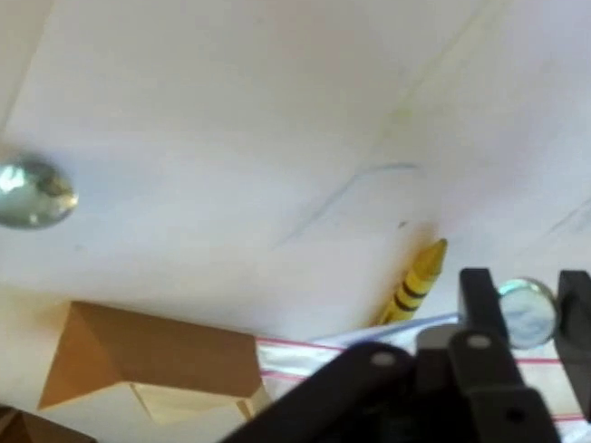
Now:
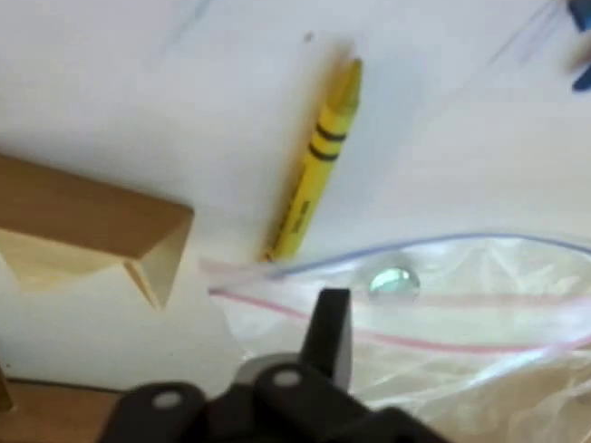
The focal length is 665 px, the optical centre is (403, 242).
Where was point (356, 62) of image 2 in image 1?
[442, 242]
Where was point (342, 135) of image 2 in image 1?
[424, 293]
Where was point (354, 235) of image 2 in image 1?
hidden
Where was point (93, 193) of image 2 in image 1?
[212, 340]
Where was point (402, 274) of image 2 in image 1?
hidden
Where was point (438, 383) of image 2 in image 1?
out of view
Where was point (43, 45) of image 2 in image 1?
[191, 242]
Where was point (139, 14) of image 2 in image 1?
[271, 218]
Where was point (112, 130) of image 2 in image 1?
[234, 293]
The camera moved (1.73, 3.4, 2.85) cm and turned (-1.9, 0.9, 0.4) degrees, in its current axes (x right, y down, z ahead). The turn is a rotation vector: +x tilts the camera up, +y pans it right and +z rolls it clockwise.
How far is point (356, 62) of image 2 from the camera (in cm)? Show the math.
Same point in image 1: (442, 242)
Lens distortion: small
With the camera's turn undone = (442, 242) rotated by (1.9, -0.9, -0.4) degrees = (431, 220)
Shift in y = 220 − 62 = 158 px
Pixels from centre = 220 − 242 = -22 px
Depth = (focal length × move down − pixels from centre × move ahead) ÷ shift = (665 × 3.4 − (-22) × 2.85) ÷ 158 = (2261 − (-62.7)) ÷ 158 = 2323.7 ÷ 158 = 14.7 cm
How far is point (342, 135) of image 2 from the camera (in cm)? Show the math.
Same point in image 1: (424, 293)
Lens distortion: small
With the camera's turn undone = (424, 293) rotated by (1.9, -0.9, -0.4) degrees = (414, 271)
Shift in y = 271 − 135 = 136 px
Pixels from centre = 271 − 242 = 29 px
Depth = (focal length × move down − pixels from centre × move ahead) ÷ shift = (665 × 3.4 − 29 × 2.85) ÷ 136 = (2261 − 82.65) ÷ 136 = 2178.35 ÷ 136 = 16.0 cm
